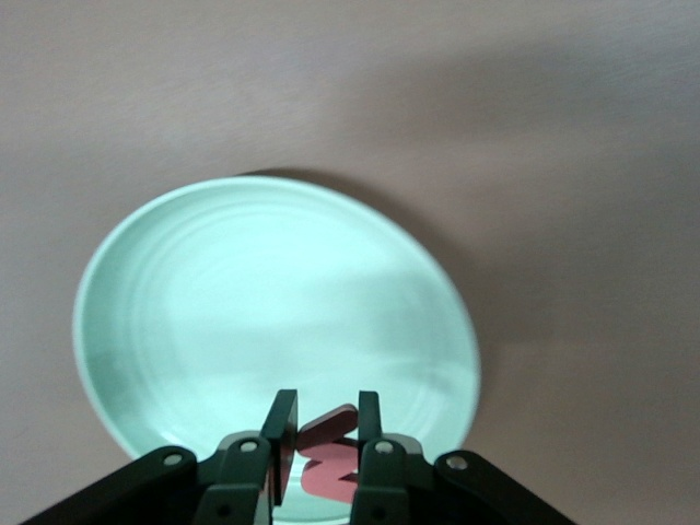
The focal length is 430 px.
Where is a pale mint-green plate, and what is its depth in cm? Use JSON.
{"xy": [242, 289], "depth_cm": 21.6}
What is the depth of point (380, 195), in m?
0.197
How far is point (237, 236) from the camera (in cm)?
20.4
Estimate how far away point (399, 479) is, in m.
0.102
